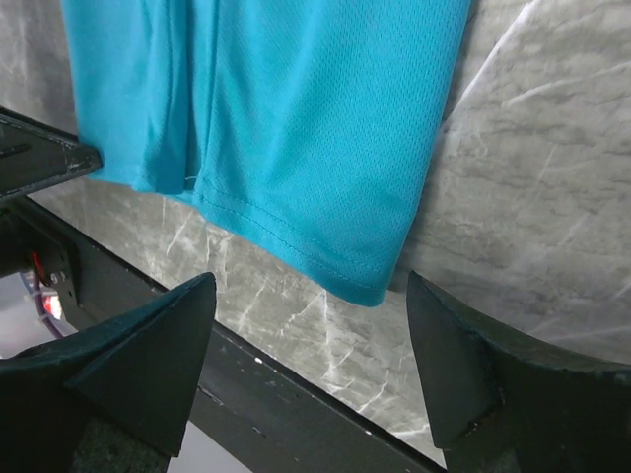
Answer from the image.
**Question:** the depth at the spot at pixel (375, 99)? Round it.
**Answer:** approx. 14 cm

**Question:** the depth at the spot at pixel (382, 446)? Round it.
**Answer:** approx. 21 cm

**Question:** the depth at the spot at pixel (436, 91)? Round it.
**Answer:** approx. 13 cm

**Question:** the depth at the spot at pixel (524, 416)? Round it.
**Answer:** approx. 6 cm

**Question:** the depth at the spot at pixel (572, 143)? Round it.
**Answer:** approx. 12 cm

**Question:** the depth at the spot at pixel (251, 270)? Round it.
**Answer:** approx. 22 cm

